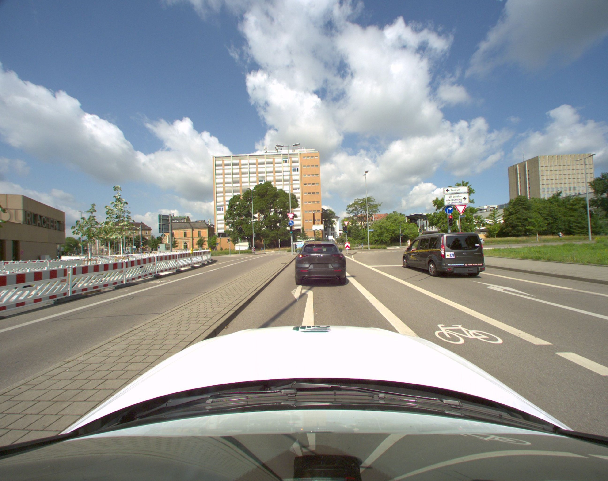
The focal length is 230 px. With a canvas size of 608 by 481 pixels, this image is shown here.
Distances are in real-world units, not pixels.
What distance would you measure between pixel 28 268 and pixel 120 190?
915 centimetres

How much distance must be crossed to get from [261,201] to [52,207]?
40002 millimetres

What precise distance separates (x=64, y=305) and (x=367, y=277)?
10.1m

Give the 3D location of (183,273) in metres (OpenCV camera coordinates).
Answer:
(-7.35, 1.98, 13.44)

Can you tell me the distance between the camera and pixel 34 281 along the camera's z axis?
6420mm

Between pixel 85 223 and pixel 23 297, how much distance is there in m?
14.0

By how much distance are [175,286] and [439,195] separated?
1766 cm

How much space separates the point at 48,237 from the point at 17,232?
782 cm

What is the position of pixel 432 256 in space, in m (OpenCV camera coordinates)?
(5.06, 0.71, 9.30)

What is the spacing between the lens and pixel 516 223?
56.5 metres

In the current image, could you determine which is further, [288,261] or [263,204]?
[263,204]

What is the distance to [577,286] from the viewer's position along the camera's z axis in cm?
688

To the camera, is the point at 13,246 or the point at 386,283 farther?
the point at 13,246

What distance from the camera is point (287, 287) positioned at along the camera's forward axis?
7.63 m

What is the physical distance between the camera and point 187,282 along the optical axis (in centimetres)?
966

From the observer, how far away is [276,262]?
1544 cm

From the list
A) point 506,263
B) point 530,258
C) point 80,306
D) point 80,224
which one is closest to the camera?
point 80,306

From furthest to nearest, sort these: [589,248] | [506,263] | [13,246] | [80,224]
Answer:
[13,246], [80,224], [589,248], [506,263]

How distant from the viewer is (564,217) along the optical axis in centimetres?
5981

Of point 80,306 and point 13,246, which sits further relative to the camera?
point 13,246

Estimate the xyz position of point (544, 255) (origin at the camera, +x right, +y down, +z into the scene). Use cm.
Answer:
(1277, 89, 1228)

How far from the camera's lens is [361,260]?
17.7 metres

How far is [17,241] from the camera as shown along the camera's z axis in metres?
22.6
